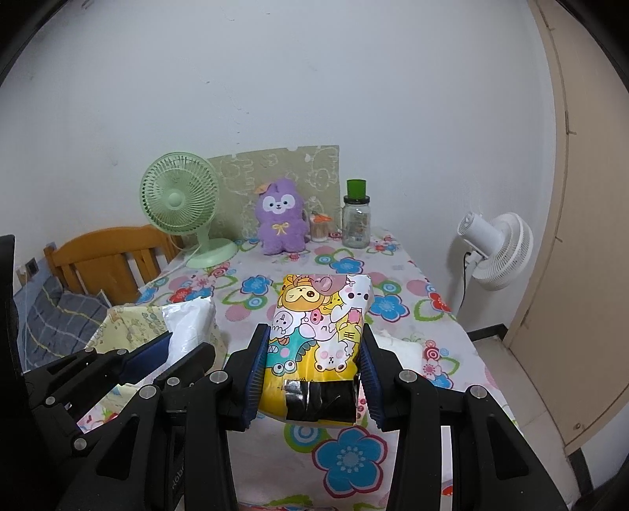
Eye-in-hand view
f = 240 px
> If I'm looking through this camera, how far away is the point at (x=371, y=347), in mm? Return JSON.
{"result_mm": 95}
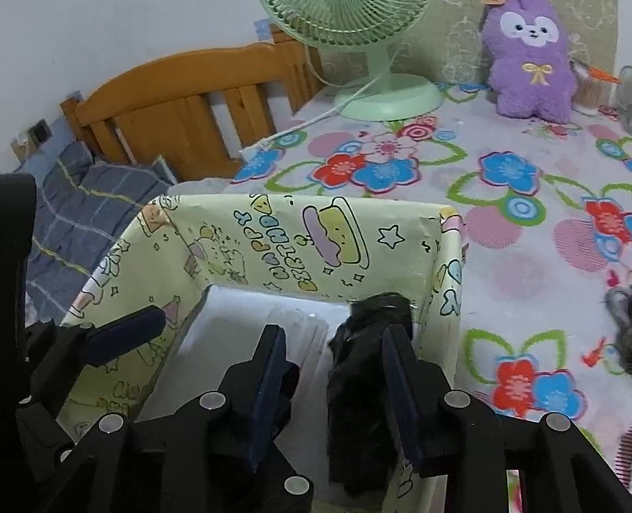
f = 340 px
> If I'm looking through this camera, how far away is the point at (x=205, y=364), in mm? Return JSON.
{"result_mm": 221}
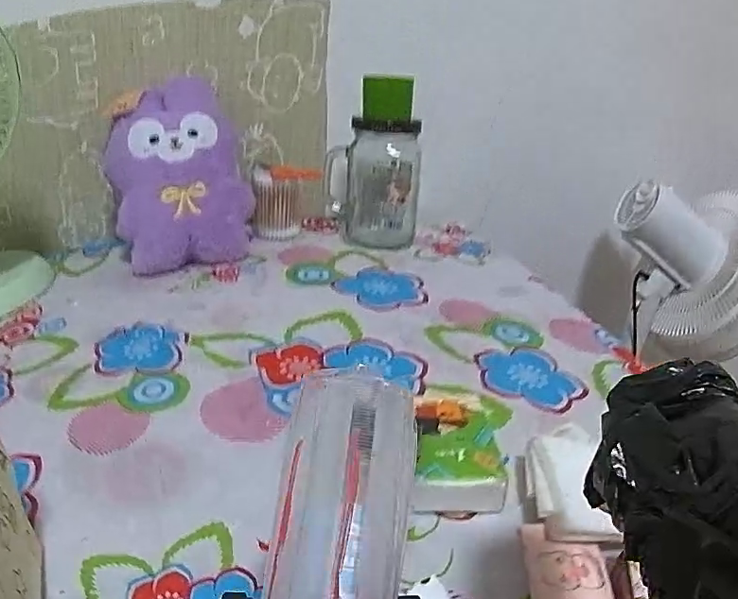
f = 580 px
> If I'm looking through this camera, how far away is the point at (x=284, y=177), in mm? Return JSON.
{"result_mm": 604}
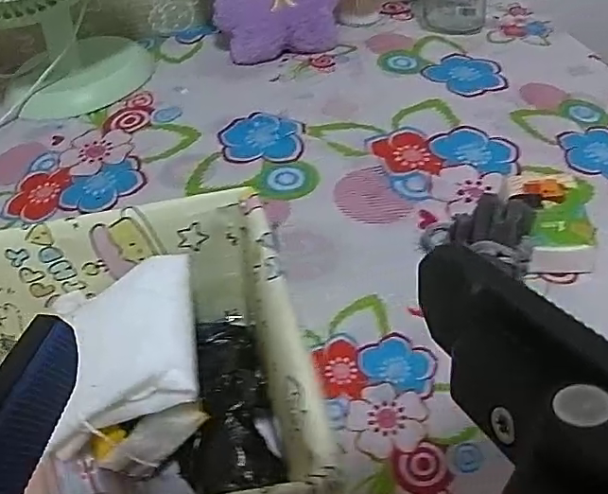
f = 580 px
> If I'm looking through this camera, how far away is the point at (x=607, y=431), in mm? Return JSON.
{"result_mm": 56}
